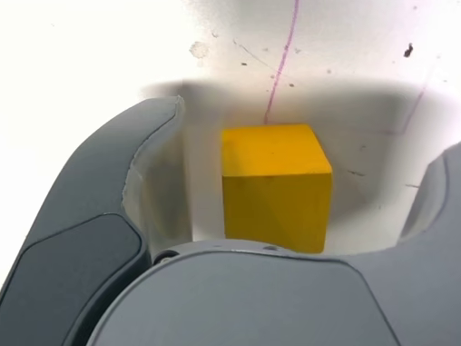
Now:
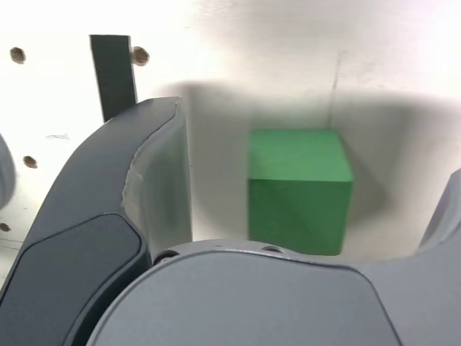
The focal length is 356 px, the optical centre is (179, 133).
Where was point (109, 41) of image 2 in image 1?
out of view
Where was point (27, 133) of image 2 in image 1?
out of view
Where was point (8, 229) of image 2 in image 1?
out of view
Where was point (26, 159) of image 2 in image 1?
out of view
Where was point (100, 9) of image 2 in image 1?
out of view
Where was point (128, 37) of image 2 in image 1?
out of view
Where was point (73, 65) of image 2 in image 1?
out of view
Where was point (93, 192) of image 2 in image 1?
on the gripper
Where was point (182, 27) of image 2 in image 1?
out of view
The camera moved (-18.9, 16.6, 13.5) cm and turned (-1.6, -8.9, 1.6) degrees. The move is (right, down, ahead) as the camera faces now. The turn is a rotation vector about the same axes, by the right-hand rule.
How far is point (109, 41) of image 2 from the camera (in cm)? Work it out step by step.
In image 1: out of view, so can't triangulate
Depth by eye ~ 16.3 cm
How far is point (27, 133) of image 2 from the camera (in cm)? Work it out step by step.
In image 1: out of view, so can't triangulate
Depth by eye ~ 20.1 cm
